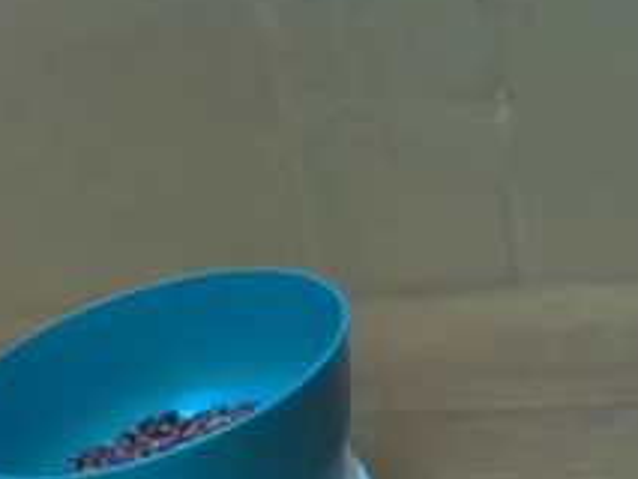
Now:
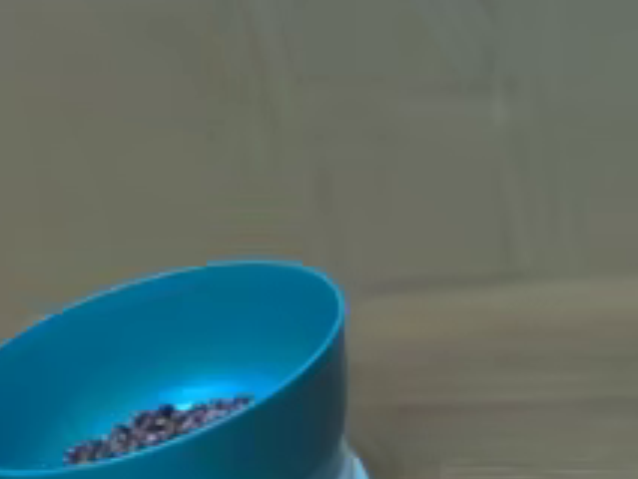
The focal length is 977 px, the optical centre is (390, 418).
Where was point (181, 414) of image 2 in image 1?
[185, 421]
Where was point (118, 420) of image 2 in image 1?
[123, 426]
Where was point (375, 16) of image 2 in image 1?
[379, 24]
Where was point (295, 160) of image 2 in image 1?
[298, 166]
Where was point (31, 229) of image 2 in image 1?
[35, 234]
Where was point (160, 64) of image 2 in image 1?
[164, 71]
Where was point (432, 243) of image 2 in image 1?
[436, 250]
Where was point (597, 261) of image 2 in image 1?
[600, 268]
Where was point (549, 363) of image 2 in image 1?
[552, 370]
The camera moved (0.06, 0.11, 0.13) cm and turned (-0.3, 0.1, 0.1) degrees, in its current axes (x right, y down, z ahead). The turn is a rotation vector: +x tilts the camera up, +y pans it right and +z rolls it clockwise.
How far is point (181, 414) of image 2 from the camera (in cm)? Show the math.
In image 1: (185, 421)
Lens distortion: small
Without the rotation = (185, 421) rotated by (0.3, -0.1, -0.1) degrees = (183, 416)
Parallax in x = 183 - 181 = 2 px, too small to triangulate
Depth by eye: about 46.3 cm
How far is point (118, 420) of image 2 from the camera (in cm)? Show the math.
In image 1: (123, 426)
Lens distortion: small
Without the rotation = (123, 426) rotated by (0.3, -0.1, -0.1) degrees = (121, 421)
Parallax in x = 121 - 118 = 3 px, too small to triangulate
Depth by eye: about 46.5 cm
